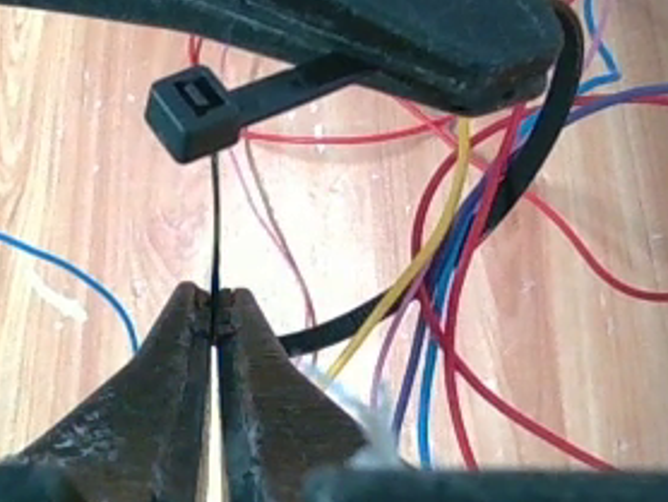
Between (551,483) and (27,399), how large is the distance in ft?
0.968

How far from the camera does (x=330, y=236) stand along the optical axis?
10.68 inches

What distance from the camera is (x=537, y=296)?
242 millimetres

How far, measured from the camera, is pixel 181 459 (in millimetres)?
81

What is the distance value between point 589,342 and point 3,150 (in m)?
0.223

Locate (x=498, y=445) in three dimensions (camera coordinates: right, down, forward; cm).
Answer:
(3.9, 4.7, 23.6)

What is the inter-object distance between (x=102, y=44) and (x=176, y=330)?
0.237 meters

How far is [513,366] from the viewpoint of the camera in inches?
9.44

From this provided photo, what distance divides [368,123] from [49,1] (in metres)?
0.164

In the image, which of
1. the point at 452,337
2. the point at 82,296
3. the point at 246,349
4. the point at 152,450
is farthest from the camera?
the point at 82,296

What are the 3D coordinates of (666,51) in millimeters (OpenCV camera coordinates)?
(83, -50, 242)

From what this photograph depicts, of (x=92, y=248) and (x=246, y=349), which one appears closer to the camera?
(x=246, y=349)

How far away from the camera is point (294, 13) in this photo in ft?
0.344

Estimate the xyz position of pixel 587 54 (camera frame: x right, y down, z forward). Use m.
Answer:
(0.066, -0.052, 0.251)

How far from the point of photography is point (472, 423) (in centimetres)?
24.1

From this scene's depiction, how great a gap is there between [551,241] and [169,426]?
170 mm

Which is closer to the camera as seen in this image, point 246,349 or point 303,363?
point 246,349

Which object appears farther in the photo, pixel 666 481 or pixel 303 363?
pixel 303 363

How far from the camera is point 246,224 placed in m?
0.285

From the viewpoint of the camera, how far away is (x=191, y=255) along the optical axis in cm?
29.1

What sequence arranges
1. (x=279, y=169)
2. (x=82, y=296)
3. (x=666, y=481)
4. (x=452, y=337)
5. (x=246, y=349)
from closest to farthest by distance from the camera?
(x=666, y=481), (x=246, y=349), (x=452, y=337), (x=279, y=169), (x=82, y=296)

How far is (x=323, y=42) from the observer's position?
10.7 centimetres

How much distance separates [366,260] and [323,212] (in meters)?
0.021
